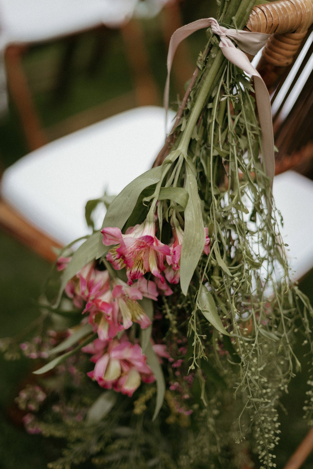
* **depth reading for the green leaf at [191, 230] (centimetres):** 50.4
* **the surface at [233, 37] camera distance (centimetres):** 51.6
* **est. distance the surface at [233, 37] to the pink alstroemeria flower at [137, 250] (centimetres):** 18.5
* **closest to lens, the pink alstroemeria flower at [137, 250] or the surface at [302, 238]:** pink alstroemeria flower at [137, 250]
